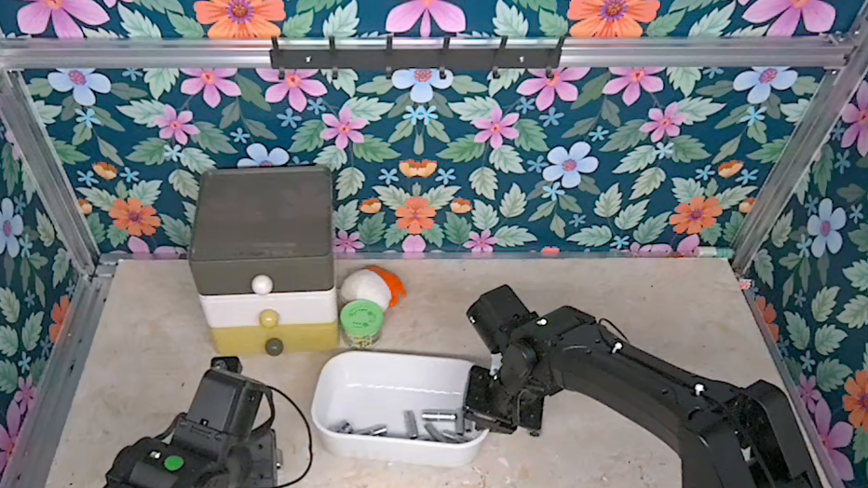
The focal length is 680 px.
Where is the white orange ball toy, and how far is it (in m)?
(374, 284), 1.109 m
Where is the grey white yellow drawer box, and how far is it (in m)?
(263, 254), 0.942 m
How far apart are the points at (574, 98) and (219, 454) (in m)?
0.755
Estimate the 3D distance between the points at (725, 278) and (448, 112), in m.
0.584
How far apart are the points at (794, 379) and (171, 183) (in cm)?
108.1
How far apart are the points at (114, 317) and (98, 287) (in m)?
0.097
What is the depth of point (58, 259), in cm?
118.4
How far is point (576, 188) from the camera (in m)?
1.153
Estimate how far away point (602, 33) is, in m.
0.946
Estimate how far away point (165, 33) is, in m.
0.941
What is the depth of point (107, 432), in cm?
100.9
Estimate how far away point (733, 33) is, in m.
0.946
